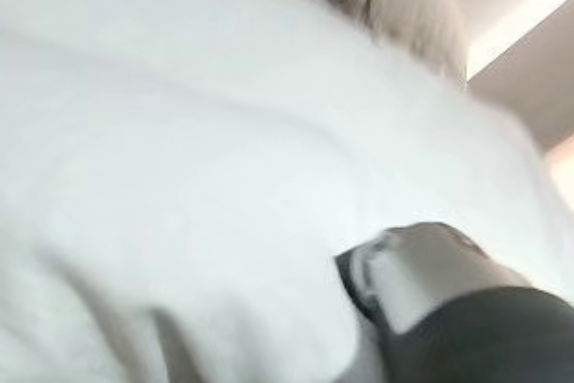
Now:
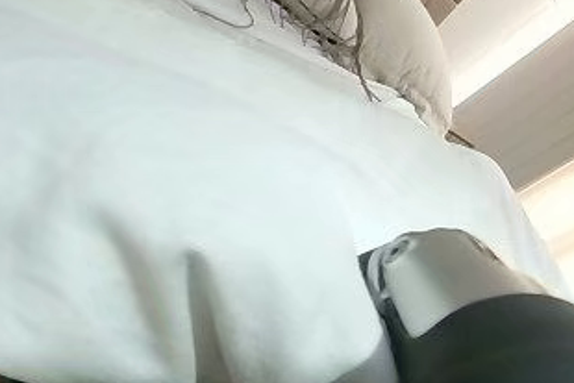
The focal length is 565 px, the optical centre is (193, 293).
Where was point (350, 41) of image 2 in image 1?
out of view
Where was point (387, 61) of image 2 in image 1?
[400, 15]
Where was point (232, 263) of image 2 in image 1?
moved
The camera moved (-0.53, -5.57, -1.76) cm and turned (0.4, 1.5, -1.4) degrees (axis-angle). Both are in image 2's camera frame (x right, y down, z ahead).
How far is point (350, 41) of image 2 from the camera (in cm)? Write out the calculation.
Match in image 1: out of view, so can't triangulate
Estimated depth ~ 101.8 cm
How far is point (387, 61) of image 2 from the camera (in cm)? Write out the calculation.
Match in image 1: (400, 15)
Lens distortion: small
Corrected for the turn = (400, 15) rotated by (-0.4, -1.5, 1.4) degrees = (389, 27)
Parallax in y = 27 - 61 = -34 px
Pixels from centre = 27 - 293 = -266 px
Depth = (focal length * move down - pixels from centre * move ahead) / parallax = (565 * (-5.57) - (-266) * (-1.76)) / (-34) = (-3147.05 - 468.16) / (-34) = -3615.21 / (-34) = 106.3 cm
